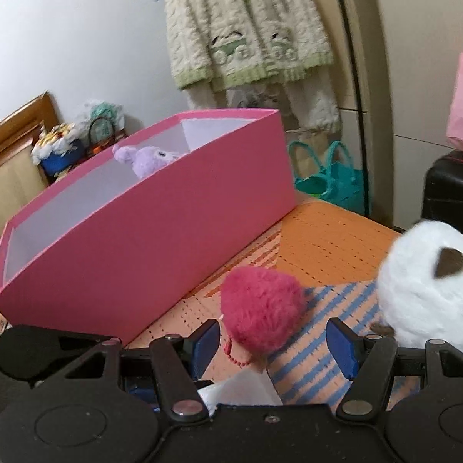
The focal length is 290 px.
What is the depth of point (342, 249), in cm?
25.2
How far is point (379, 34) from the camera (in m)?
0.782
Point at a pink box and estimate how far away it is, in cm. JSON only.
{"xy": [108, 248], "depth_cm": 17.7}
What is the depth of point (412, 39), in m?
0.558
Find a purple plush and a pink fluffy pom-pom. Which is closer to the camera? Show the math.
Purple plush: pixel (145, 161), depth ≈ 26.0 cm
Pink fluffy pom-pom: pixel (262, 303), depth ≈ 17.6 cm
Comparison: 17.6 < 26.0
Closer to the camera: pink fluffy pom-pom
